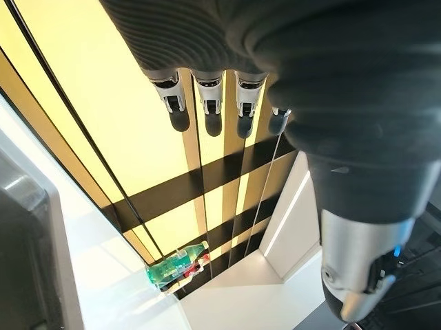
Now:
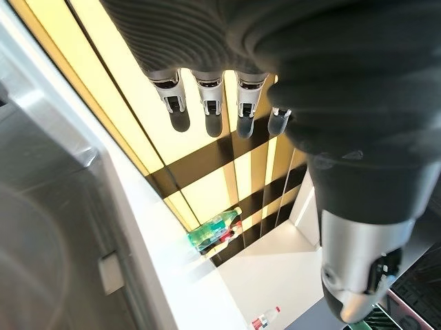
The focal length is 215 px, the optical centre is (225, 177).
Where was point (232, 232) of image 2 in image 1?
[197, 266]
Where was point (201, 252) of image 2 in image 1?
[161, 289]
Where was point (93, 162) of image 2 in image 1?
[38, 206]
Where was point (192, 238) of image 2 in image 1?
[152, 275]
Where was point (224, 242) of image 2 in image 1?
[188, 277]
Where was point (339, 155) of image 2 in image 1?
on the gripper
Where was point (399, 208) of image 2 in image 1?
on the gripper
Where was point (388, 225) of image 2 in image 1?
on the gripper
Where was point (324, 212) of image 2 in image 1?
on the gripper
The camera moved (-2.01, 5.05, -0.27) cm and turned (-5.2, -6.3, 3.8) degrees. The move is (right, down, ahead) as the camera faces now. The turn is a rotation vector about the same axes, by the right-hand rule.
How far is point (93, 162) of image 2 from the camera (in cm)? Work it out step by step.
In image 1: (38, 206)
Lens distortion: small
Corrected for the turn = (38, 206) rotated by (5.2, 6.3, -3.8) degrees = (79, 195)
Parallax in y = 195 - 162 = 33 px
Pixels from centre = 195 - 177 = 18 px
Depth = (focal length * move down - pixels from centre * move ahead) / parallax = (215 * 5.05 - 18 * (-0.27)) / 33 = (1085.75 - (-4.86)) / 33 = 1090.61 / 33 = 33.0 cm
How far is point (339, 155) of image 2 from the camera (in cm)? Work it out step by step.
In image 1: it moves with the camera, so can't triangulate
Estimated depth ~ 6.9 cm
